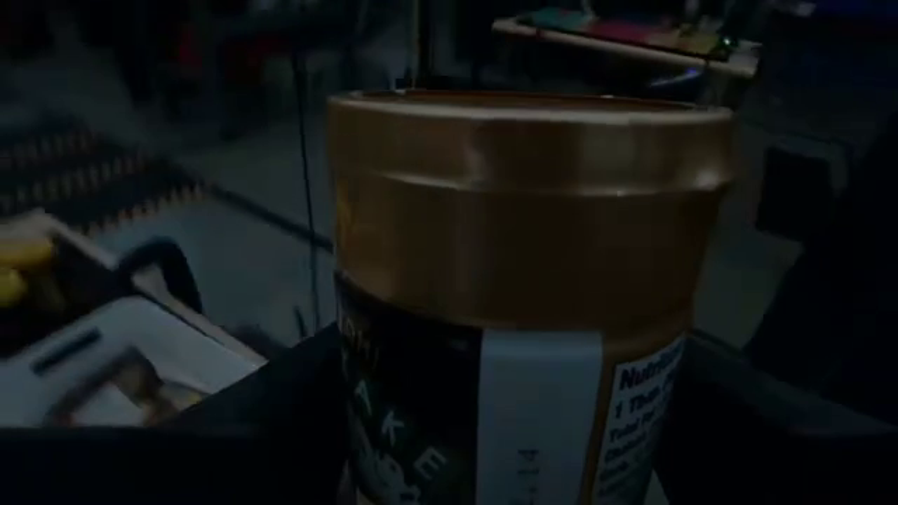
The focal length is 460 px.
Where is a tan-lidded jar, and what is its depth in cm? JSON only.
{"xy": [528, 202], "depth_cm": 5.3}
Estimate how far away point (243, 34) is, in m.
3.318
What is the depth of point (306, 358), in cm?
8.0
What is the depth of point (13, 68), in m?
3.260
